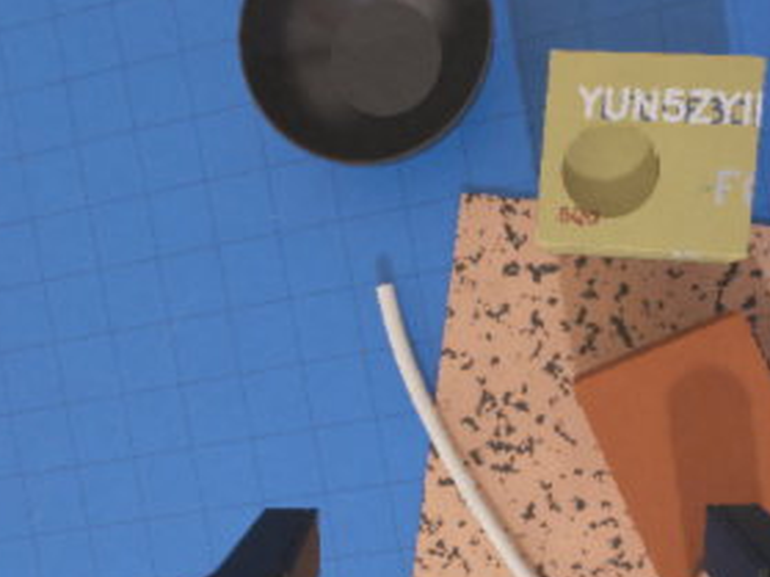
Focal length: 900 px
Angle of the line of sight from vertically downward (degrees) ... 14
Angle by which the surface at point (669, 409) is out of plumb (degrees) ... 90
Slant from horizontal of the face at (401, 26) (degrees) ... 0
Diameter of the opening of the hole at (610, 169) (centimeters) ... 3
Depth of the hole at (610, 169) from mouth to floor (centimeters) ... 1
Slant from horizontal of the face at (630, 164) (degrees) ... 0
